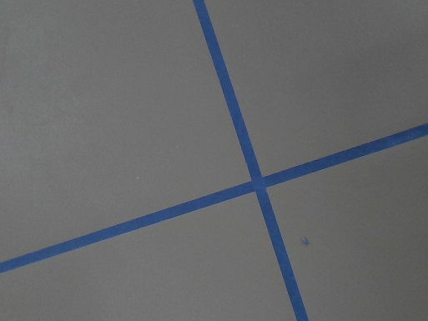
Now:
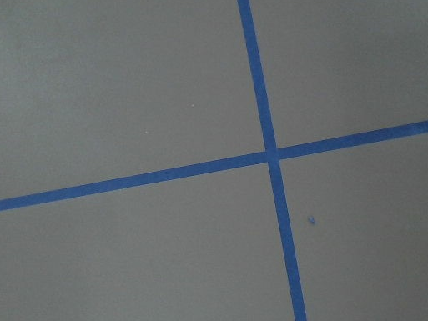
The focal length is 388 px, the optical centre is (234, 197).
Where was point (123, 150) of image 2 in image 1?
[118, 197]
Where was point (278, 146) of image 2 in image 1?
[263, 174]
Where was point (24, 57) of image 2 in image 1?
[16, 123]
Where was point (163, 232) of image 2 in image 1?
[166, 270]
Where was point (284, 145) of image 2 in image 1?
[269, 173]
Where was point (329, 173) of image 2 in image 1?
[316, 194]
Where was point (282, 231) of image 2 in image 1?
[278, 255]
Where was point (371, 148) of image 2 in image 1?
[352, 165]
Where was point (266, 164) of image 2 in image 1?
[254, 193]
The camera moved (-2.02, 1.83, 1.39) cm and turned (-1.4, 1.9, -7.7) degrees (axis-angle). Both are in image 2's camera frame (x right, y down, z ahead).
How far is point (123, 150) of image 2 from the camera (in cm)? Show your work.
In image 1: (118, 197)
Lens distortion: small
Without the rotation = (118, 197) rotated by (1.4, -1.9, 7.7) degrees = (105, 171)
Disparity in y = 171 − 150 = 21 px
Pixels from centre = 171 − 197 = -26 px
Depth = (focal length × move down − pixels from centre × move ahead) / disparity = (388 × 1.83 − (-26) × 1.39) / 21 = (710.04 − (-36.14)) / 21 = 746.18 / 21 = 35.5 cm
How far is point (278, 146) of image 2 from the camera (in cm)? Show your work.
In image 1: (263, 174)
Lens distortion: small
Without the rotation = (263, 174) rotated by (1.4, -1.9, 7.7) degrees = (254, 168)
Disparity in x = 254 − 278 = -24 px
Pixels from centre = 254 − 234 = 20 px
Depth = (focal length × move right − pixels from centre × move ahead) / disparity = (388 × (-2.02) − 20 × 1.39) / (-24) = (-783.76 − 27.8) / (-24) = -811.56 / (-24) = 33.8 cm
